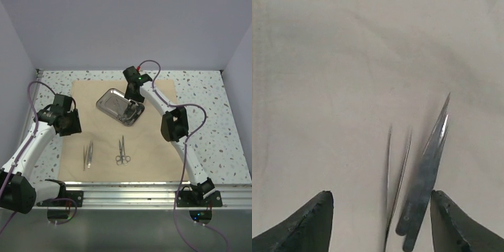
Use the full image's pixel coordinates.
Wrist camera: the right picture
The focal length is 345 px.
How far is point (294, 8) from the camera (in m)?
0.23
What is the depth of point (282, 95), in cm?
25.3
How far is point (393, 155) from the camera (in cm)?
27.9
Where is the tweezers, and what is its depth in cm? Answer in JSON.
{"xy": [421, 180], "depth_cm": 28.8}
